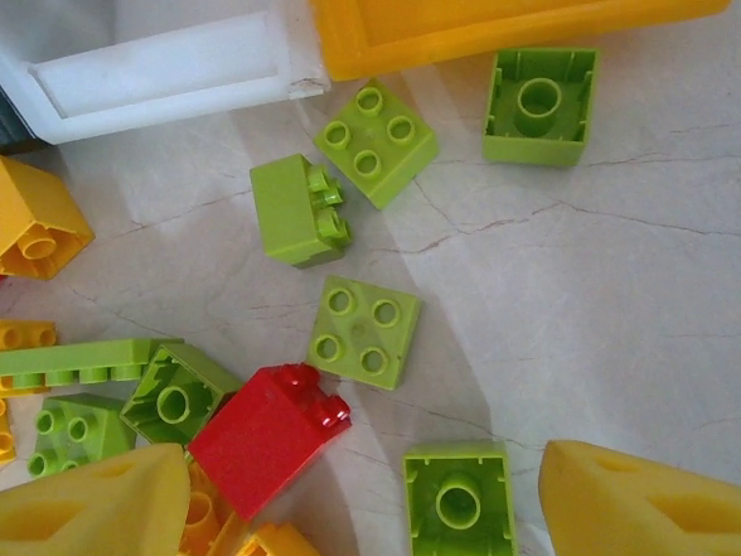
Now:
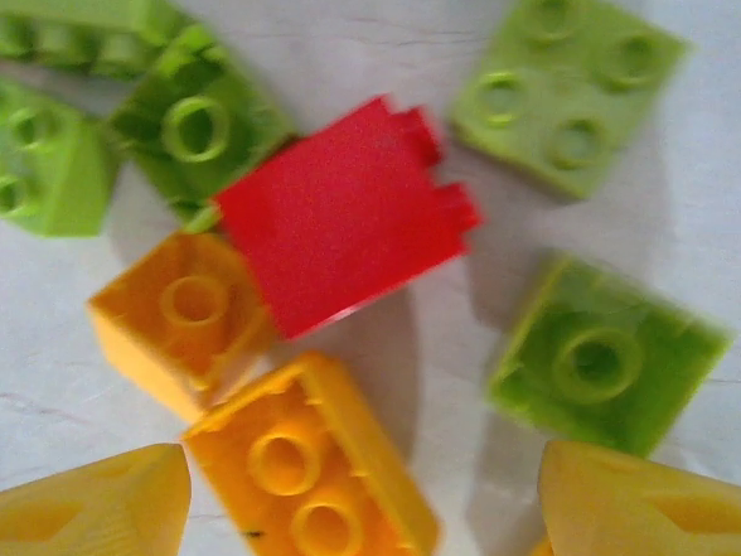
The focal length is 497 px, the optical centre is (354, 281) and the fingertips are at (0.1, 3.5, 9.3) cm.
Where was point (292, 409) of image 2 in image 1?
out of view
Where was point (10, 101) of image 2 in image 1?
[66, 414]
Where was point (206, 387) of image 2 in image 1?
out of view
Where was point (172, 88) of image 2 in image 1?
[155, 383]
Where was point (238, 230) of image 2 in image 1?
[207, 462]
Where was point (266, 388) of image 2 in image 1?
out of view
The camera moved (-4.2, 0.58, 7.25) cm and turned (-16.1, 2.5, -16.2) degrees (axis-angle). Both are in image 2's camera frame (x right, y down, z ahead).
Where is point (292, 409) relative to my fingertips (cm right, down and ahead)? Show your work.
Same point in image 1: out of view, so can't triangulate
Depth by eye ≈ 10.3 cm
Right of the camera = (x - centre x) × depth / focal length = (292 - 354) × 10.3 / 497 = -1.3 cm
Down from the camera = (y - centre y) × depth / focal length = (409 - 281) × 10.3 / 497 = 2.7 cm
From the fingertips = (right, down, depth) - fingertips = (-1.3, 2.7, 10.3) - (0.1, 3.5, 9.3) = (-1.4, -0.8, 1.0) cm
Is that point where the fingertips would close? maybe
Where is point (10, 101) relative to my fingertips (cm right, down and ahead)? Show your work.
Same point in image 1: (66, 414)
Lens distortion: small
With the camera's turn undone = (66, 414) rotated by (16.1, -2.5, 16.2) degrees = (34, 186)
Disparity in y = 186 - 101 = 85 px
Pixels from centre = 186 - 281 = -95 px
Depth = (focal length × move down - pixels from centre × move ahead) / disparity = (497 × 0.58 - (-95) × 7.25) / 85 = (288.26 - (-688.75)) / 85 = 977.01 / 85 = 11.5 cm
Right of the camera = (x - centre x) × depth / focal length = (10 - 354) × 11.5 / 497 = -8.0 cm
Down from the camera = (y - centre y) × depth / focal length = (101 - 281) × 11.5 / 497 = -4.2 cm
From the fingertips = (right, down, depth) - fingertips = (-8.0, -4.2, 11.5) - (0.1, 3.5, 9.3) = (-8.1, -7.7, 2.2) cm
Is that point where the fingertips would close? no
